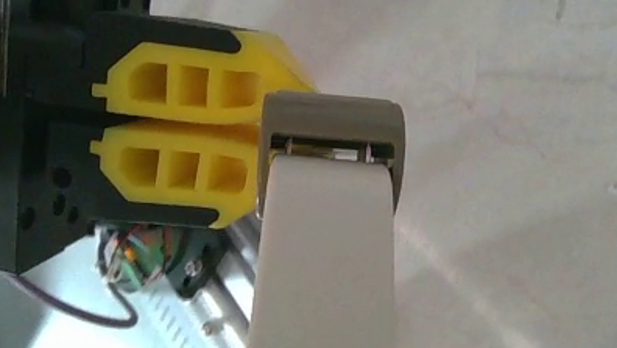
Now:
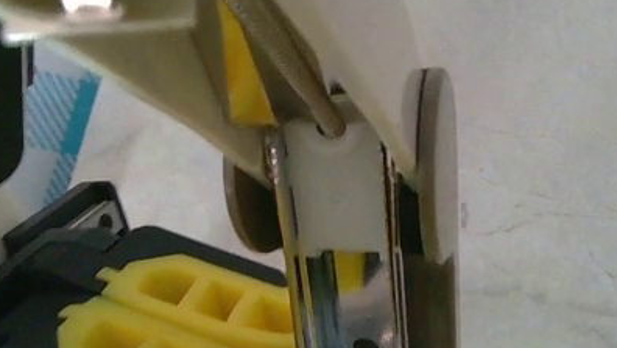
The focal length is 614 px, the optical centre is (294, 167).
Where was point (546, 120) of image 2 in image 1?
out of view
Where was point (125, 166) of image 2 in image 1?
out of view
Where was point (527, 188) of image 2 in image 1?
out of view
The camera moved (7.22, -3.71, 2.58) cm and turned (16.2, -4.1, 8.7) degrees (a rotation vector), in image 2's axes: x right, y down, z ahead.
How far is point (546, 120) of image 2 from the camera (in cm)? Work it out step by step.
Same point in image 1: out of view, so can't triangulate
Depth ≈ 27.1 cm
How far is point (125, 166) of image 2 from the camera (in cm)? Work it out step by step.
Same point in image 1: out of view, so can't triangulate
Depth ≈ 55.3 cm
